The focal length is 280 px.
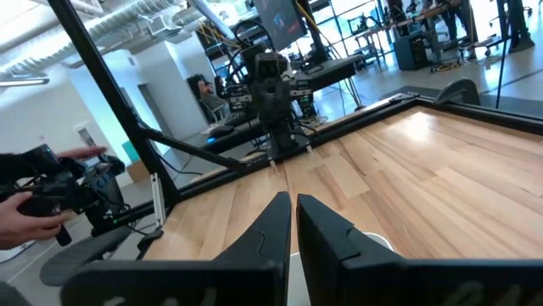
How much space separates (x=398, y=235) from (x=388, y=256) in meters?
0.324

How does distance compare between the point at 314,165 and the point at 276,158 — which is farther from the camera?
the point at 276,158

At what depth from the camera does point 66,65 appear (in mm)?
4462

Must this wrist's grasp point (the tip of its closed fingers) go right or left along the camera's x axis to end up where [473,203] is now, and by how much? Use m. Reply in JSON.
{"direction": "right", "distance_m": 0.245}

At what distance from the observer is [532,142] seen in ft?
1.329

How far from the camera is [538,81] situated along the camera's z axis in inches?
95.54

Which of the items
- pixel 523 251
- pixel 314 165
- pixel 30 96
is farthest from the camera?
pixel 30 96

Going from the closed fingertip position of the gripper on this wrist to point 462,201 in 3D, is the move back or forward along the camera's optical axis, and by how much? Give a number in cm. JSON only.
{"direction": "forward", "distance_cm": 24.3}

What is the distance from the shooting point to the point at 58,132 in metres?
4.499

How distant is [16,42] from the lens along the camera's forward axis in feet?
12.168

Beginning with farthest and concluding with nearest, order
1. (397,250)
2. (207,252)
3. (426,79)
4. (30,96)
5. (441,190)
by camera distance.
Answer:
(30,96) → (426,79) → (207,252) → (441,190) → (397,250)

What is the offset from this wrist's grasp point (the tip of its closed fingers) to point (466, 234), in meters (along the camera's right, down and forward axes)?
(0.209, 0.070, 0.197)

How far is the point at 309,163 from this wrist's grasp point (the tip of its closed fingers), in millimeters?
571

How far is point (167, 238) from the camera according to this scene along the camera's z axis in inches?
23.76

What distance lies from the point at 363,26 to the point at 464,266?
209.89 inches

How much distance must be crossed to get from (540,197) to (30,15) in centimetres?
510.0

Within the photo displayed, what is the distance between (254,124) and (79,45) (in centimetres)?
61.6

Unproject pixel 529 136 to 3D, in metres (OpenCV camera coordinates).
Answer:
(0.398, -0.029, 0.421)

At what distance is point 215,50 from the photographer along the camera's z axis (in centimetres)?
538.9

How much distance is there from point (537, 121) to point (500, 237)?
0.252 m

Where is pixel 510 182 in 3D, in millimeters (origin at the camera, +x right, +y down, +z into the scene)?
(307, 35, 349)

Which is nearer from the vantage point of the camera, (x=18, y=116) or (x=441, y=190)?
(x=441, y=190)

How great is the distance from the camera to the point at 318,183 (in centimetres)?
55.8

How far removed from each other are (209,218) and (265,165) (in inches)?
9.11

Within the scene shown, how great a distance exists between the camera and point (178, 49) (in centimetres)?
536.1

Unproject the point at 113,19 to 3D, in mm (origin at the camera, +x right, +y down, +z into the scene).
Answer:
(-2313, -2000, 4028)

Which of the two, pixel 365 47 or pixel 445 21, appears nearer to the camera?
pixel 445 21
